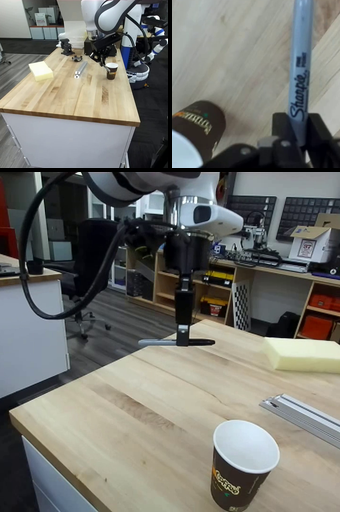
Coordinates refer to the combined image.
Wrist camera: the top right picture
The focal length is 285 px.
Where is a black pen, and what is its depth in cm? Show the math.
Pixel: (301, 56)
Opposite edges: (290, 66), (310, 67)
Size in pixels = √((310 − 290)² + (67 − 66)²) = 20 px
Actual size ≈ 1.1 cm
Distance = focal length × actual size ÷ size in pixels = 285 × 1.1 ÷ 20 = 15.7 cm
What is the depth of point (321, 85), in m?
0.338
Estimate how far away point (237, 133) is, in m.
0.400
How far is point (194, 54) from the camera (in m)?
0.370
